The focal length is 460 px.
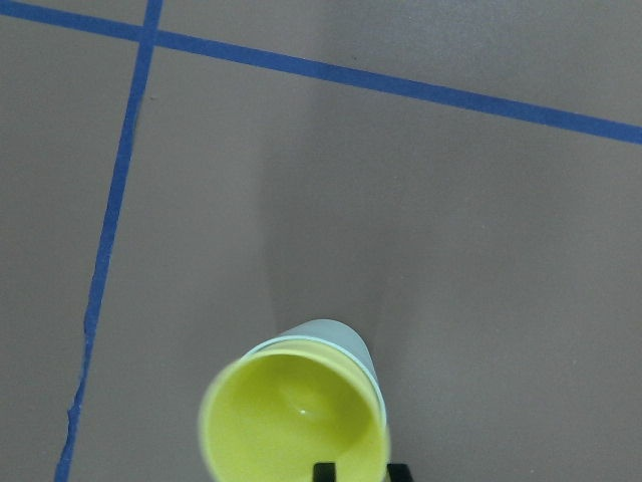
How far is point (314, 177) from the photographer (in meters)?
0.293

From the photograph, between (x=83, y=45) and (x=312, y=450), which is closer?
(x=312, y=450)

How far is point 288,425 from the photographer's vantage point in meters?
0.244

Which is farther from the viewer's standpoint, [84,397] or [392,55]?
[84,397]

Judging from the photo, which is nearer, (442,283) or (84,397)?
(442,283)

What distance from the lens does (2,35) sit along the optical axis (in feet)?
1.007

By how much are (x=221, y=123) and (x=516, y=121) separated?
0.600ft

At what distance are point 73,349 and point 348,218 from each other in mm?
208

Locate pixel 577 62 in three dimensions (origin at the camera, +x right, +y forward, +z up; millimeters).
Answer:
(152, 275, 105)

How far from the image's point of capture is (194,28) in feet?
0.968

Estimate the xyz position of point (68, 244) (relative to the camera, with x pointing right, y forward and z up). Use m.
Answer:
(-0.170, 0.312, -0.003)

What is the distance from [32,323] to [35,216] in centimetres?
7.4

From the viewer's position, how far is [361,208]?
0.956 feet

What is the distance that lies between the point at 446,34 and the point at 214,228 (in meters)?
0.188

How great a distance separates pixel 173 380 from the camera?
0.310 metres

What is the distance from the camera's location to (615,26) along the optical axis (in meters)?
0.271

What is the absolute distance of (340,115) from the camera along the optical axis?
0.950 ft
